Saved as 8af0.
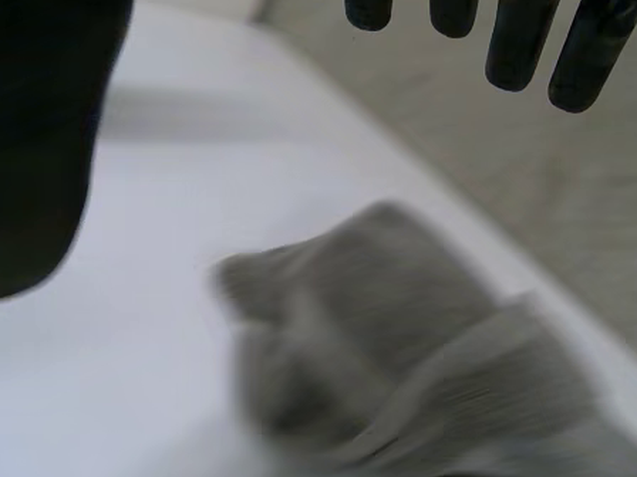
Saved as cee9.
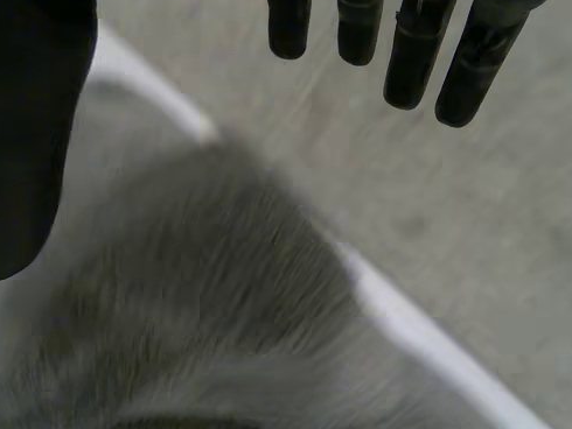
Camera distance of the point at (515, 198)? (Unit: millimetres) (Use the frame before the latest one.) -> I'd estimate 716 mm.
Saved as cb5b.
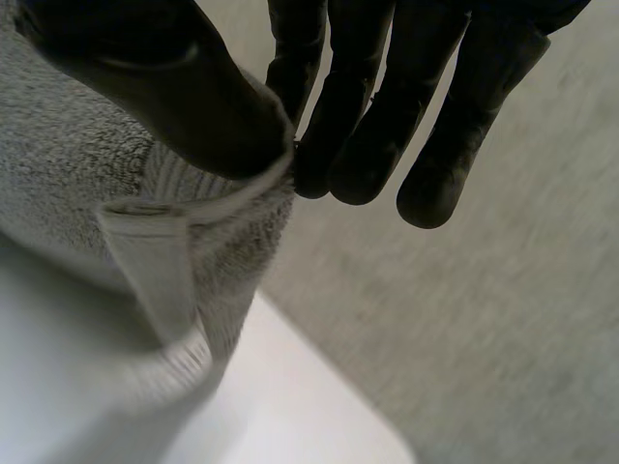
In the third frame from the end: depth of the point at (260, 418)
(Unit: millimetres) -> Maybe 347 mm.
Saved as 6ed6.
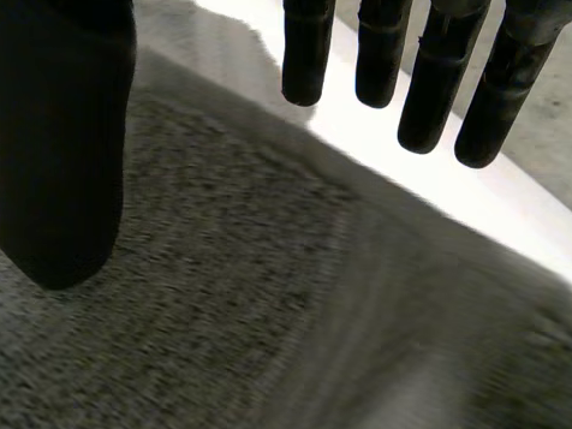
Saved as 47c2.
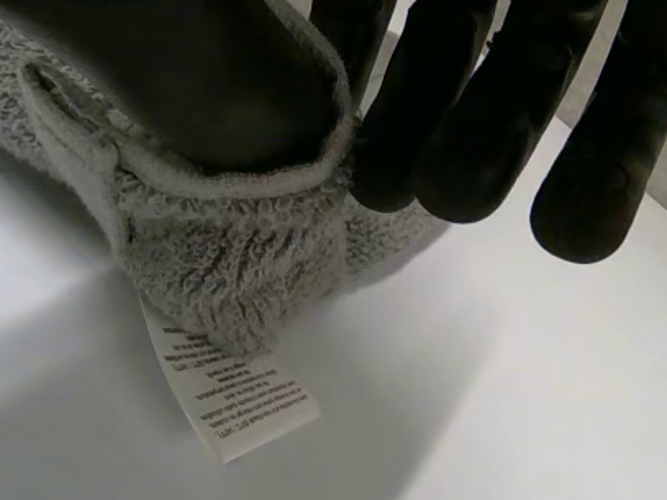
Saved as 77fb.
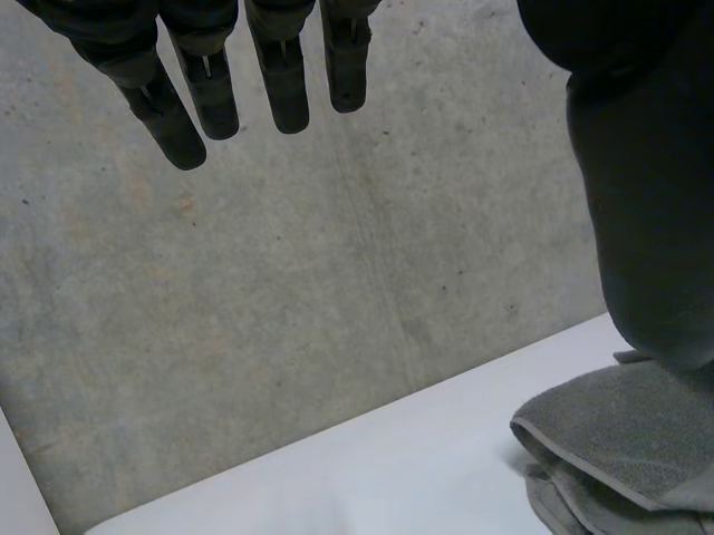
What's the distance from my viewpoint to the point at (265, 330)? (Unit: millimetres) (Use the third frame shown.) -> It's roughly 633 mm from the lens.
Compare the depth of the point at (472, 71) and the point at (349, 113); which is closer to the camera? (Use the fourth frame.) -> I'd say the point at (349, 113).
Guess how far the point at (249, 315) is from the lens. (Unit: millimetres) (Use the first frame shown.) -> Maybe 400 mm.
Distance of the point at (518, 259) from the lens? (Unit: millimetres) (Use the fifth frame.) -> I'd say 312 mm.
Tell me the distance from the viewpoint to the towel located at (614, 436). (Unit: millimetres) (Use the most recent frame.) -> It's 382 mm away.
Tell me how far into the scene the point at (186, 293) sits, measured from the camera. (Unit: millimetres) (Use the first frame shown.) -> About 402 mm.
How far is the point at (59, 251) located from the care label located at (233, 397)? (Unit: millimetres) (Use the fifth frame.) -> It's about 58 mm.
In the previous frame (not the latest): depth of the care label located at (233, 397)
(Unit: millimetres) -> I'd estimate 161 mm.
